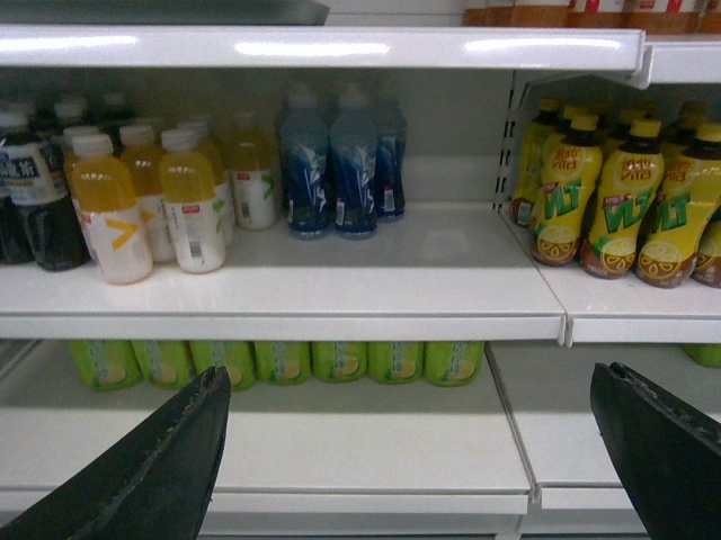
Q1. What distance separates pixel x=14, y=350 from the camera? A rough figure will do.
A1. The camera is 35 in from pixel x=14, y=350.

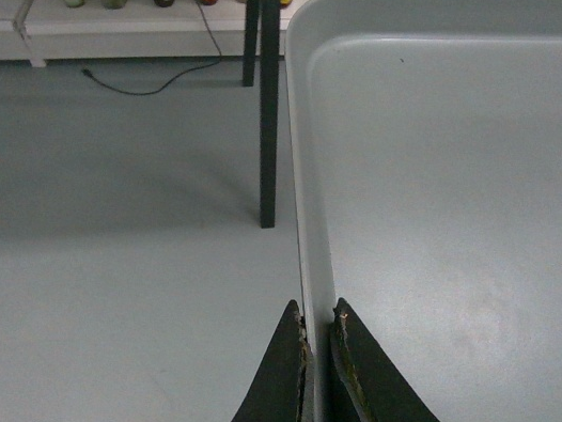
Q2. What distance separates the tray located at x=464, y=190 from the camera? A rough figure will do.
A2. The camera is 5 in from the tray located at x=464, y=190.

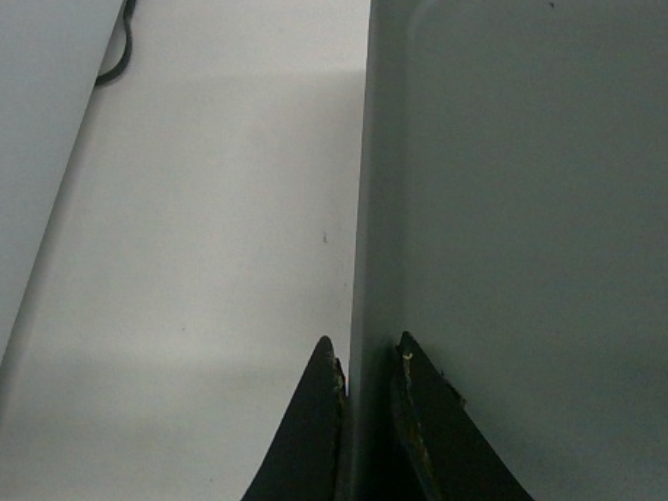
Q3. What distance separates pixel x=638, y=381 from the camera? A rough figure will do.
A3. The camera is 4 in from pixel x=638, y=381.

